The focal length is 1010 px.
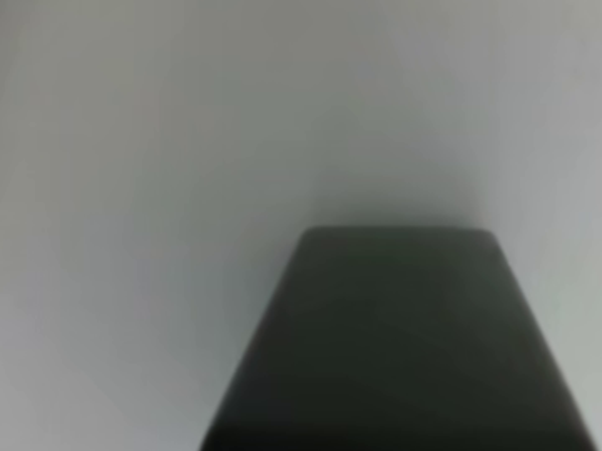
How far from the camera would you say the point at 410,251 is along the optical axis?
15.2 cm

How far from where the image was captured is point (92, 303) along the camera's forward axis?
186 mm

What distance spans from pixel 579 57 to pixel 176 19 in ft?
0.217

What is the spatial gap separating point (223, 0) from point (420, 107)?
0.120ft

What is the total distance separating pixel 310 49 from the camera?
0.558 feet

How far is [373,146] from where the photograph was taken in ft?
0.565

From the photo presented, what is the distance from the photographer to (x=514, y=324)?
115mm

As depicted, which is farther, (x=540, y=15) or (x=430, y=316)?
(x=540, y=15)

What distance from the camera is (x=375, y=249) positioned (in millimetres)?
152

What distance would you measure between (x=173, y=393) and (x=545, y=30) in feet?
0.302

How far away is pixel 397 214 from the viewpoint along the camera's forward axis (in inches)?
6.87

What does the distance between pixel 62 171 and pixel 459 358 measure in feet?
0.333

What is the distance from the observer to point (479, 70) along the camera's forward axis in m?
0.167

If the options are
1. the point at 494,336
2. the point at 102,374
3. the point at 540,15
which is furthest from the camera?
the point at 102,374

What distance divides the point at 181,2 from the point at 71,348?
66 millimetres

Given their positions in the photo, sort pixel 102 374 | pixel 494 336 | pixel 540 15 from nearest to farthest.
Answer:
1. pixel 494 336
2. pixel 540 15
3. pixel 102 374

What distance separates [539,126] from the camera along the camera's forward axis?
0.550 feet

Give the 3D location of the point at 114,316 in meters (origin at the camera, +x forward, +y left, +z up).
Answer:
(0.186, 0.034, -0.017)

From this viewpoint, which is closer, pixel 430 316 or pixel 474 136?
pixel 430 316

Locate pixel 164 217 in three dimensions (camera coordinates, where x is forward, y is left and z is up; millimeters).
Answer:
(181, 24, 1)

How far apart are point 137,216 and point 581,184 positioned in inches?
3.02

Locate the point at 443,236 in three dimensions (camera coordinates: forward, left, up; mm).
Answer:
(165, -23, -2)
